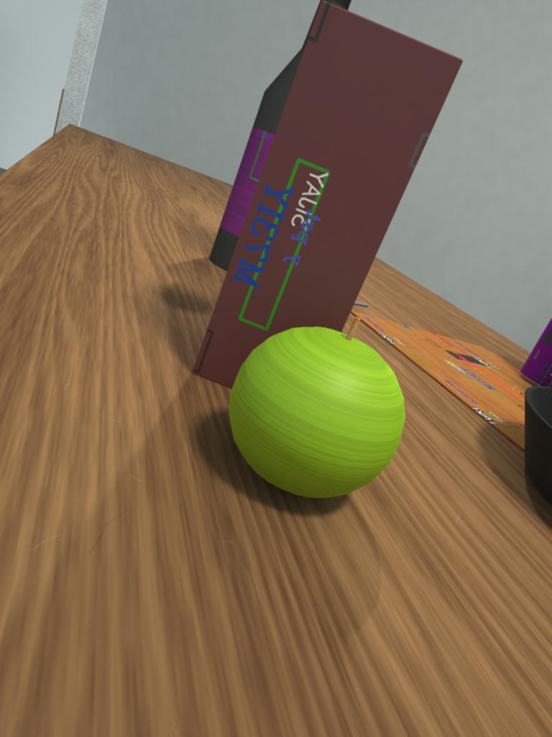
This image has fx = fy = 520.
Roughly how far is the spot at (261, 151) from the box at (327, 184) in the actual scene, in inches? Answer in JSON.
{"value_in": 12.2}
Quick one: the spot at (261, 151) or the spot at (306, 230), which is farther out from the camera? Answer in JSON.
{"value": "spot at (261, 151)"}
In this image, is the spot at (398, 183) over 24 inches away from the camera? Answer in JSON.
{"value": false}
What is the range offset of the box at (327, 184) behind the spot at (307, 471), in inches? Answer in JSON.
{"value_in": 2.5}
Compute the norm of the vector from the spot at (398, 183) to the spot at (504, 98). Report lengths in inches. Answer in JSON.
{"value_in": 118.4}
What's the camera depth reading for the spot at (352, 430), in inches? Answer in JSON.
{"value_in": 7.8}
